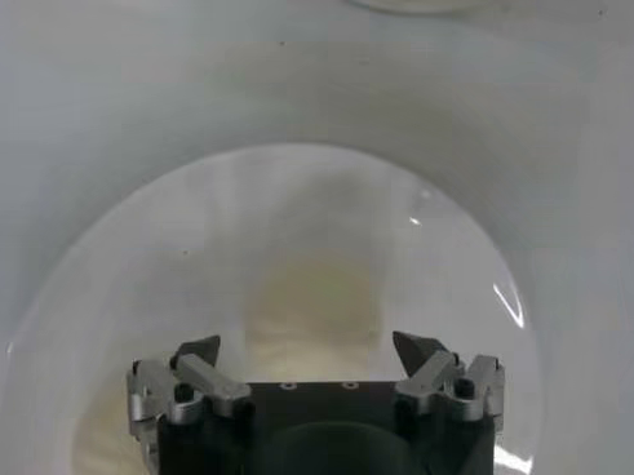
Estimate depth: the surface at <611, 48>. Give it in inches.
12.2 inches
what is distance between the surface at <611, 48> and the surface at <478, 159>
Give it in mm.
131 millimeters
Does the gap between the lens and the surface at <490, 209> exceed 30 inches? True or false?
false
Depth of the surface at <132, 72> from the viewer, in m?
0.228 meters
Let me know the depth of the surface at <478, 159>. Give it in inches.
11.3 inches
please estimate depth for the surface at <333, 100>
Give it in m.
0.259 meters
